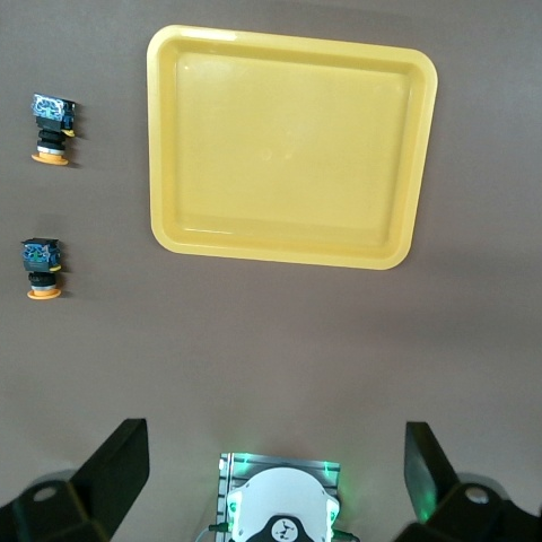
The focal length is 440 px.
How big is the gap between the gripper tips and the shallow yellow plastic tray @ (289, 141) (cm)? 44.3 centimeters
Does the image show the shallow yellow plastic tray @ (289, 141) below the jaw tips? no
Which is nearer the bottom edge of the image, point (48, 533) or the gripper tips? point (48, 533)
